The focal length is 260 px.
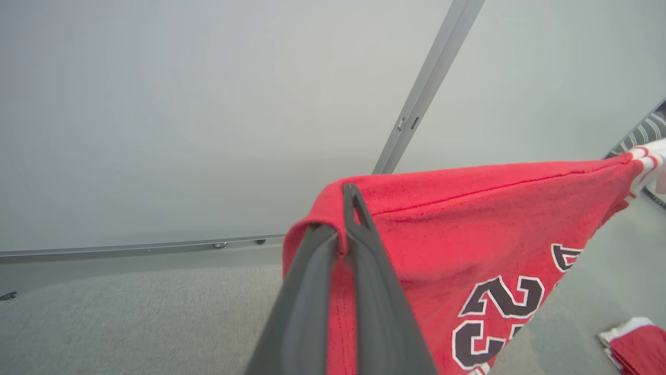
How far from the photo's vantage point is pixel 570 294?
19.02 inches

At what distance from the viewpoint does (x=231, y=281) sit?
1.197 ft

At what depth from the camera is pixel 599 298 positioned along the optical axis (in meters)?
0.495

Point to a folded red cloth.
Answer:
[638, 347]

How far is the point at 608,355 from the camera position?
38.7 cm

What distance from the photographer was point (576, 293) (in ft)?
1.598

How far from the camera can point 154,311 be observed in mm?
301

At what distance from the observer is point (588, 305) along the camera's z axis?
1.550ft

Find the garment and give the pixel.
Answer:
(468,228)
